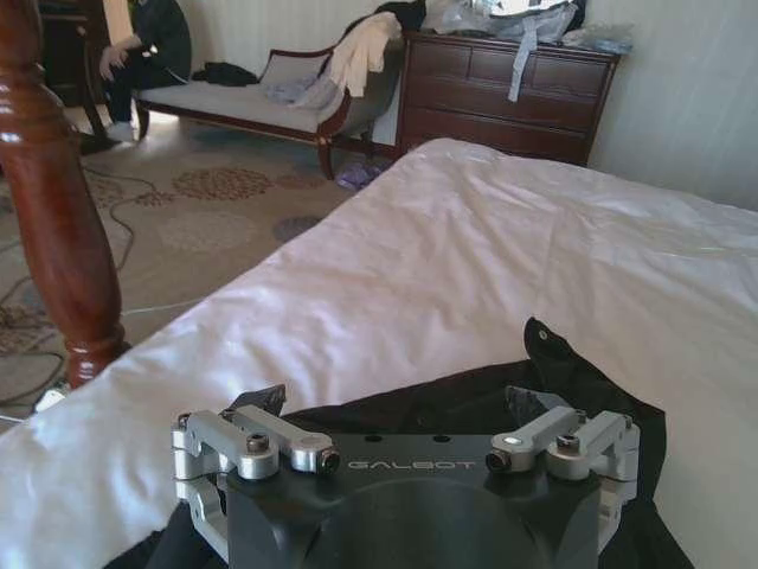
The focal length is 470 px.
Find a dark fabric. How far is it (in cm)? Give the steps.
Pixel: (159, 23)
Edge pixels: (143, 44), (189, 34)
Apparent size = sqrt((189 - 143)**2 + (44 - 34)**2) = 47 px
Real size ~ 31.0 cm
Depth = focal length * real size / apparent size = 470 * 31.0 / 47 = 310.0 cm
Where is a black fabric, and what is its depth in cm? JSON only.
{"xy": [462, 403], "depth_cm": 38.6}
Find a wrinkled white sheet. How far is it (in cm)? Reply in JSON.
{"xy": [417, 285], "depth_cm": 68.0}
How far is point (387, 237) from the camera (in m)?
0.820
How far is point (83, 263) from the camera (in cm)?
58.9
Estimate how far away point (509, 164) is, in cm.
133.7
